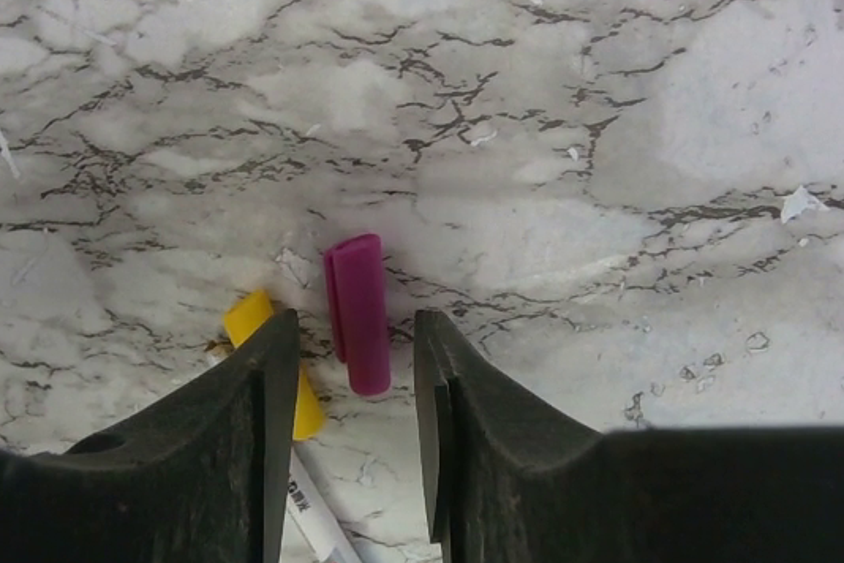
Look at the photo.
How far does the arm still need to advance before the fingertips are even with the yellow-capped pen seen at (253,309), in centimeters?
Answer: Around 0.6 centimeters forward.
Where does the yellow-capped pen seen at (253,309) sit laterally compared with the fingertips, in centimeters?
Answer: Close to 2.6 centimeters left.
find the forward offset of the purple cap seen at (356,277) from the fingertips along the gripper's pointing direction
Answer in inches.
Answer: About 0.3 inches.
